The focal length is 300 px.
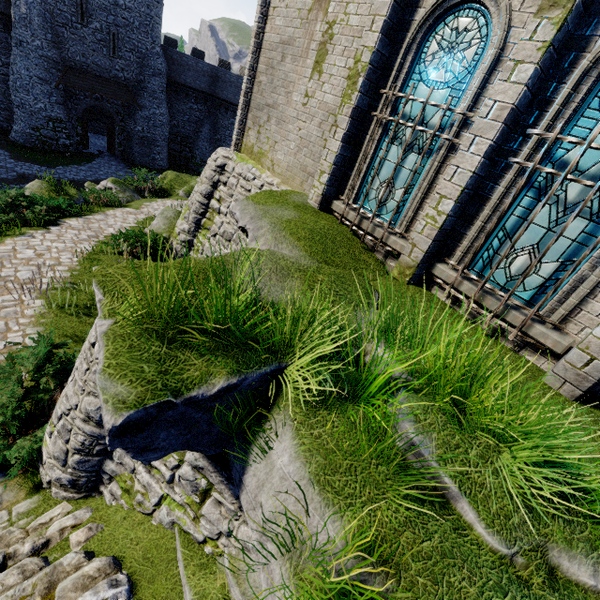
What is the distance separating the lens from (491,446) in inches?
109

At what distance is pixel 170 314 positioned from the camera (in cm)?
284

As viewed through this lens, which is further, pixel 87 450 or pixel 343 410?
pixel 87 450

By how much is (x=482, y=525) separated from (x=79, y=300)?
9785mm

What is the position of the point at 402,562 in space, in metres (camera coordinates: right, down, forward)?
(0.70, 1.79, 2.04)

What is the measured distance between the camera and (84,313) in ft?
26.3

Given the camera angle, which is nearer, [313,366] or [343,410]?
[313,366]

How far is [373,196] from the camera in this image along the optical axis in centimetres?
683

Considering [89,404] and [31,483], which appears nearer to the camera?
[89,404]

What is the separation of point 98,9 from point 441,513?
3684cm

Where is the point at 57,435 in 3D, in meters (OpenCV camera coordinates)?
(-3.59, 2.01, 4.45)

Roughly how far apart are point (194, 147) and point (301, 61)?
31689 mm

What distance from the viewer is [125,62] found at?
26.5 meters

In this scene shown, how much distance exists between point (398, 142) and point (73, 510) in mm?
8650

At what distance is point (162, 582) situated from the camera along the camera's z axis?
11.6ft

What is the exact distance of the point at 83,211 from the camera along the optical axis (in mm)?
13656

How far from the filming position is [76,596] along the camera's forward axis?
11.2ft

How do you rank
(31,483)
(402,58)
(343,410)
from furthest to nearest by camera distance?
1. (402,58)
2. (31,483)
3. (343,410)

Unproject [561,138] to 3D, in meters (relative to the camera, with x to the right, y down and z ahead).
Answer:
(3.63, -2.25, 4.18)

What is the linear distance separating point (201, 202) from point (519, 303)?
9930mm

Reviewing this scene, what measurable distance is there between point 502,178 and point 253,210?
14.9ft

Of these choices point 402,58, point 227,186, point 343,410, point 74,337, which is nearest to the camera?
point 343,410

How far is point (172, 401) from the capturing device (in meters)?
2.30
